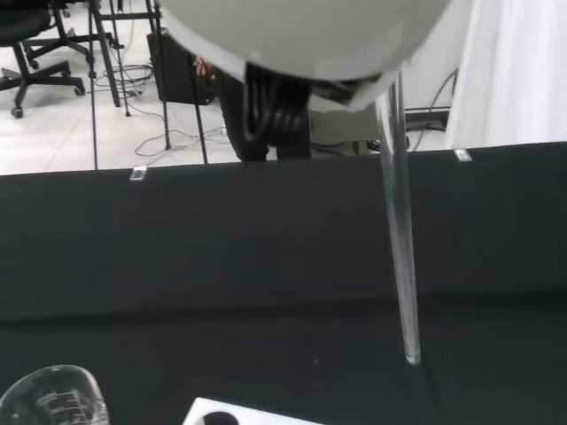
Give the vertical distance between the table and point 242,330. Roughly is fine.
Approx. 0 inches
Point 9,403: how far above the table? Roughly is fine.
Approx. 3 inches
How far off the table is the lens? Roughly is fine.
Approx. 16 inches
